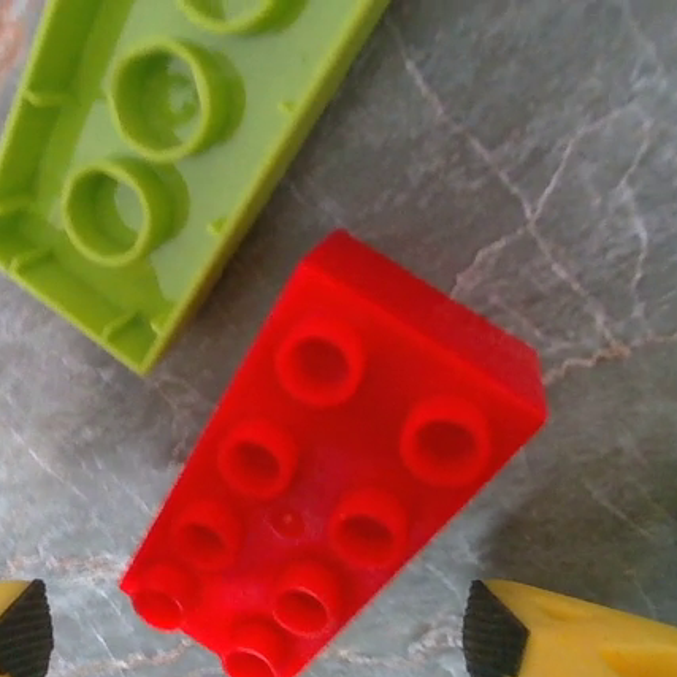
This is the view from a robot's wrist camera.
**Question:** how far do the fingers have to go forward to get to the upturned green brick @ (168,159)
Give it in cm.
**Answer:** 1.0 cm

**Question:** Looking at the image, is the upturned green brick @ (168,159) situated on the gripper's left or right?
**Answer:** Left

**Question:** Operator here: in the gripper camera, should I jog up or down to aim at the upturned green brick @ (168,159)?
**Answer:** Up

